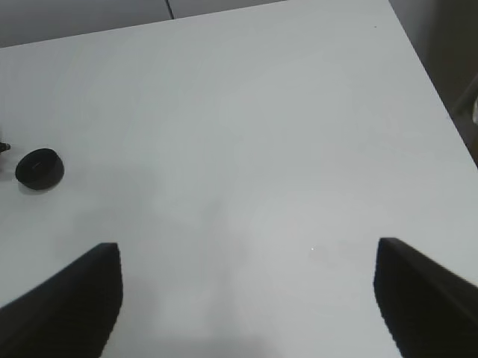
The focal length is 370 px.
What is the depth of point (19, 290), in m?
0.38
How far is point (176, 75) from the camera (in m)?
0.56
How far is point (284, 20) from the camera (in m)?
0.63
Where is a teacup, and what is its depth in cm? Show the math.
Location: (39, 169)
Edges: (27, 154), (53, 186)
Size in the image = √((53 − 27)² + (186 − 154)²) = 41 px
Real size ≈ 5.3 cm
Depth = focal length × real size / size in the image = 370 × 5.3 / 41 = 47.8 cm
